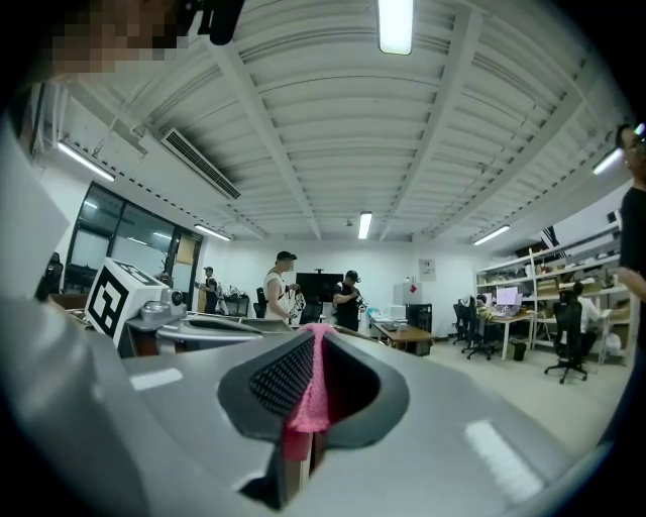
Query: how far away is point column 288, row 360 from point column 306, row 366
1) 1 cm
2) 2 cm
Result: 2
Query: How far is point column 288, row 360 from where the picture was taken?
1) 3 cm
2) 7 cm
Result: 2
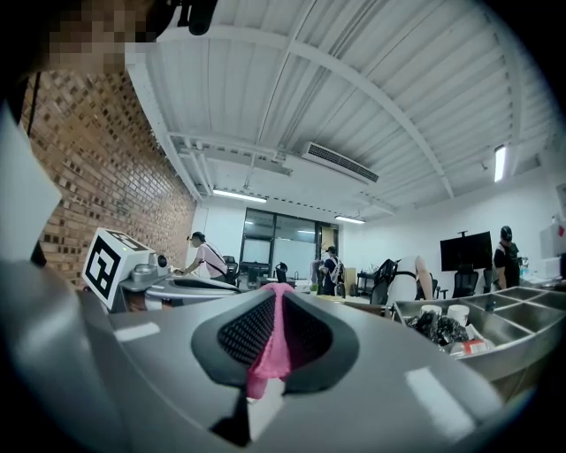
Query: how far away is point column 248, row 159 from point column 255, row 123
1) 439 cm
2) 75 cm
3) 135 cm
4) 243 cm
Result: 2
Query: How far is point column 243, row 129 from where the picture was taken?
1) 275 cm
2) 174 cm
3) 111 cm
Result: 2
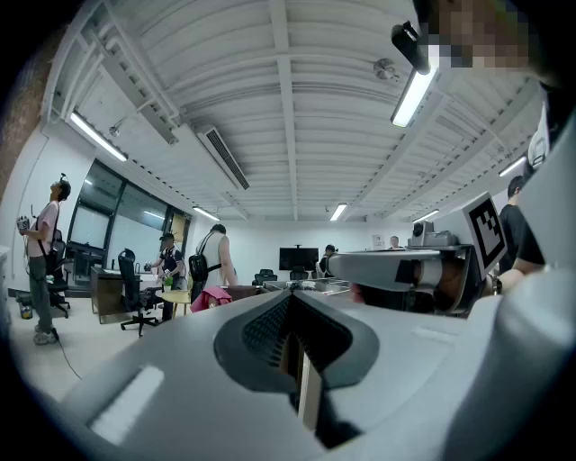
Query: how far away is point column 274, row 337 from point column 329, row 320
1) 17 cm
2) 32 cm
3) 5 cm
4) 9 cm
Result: 3
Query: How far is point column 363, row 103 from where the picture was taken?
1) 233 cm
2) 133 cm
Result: 2
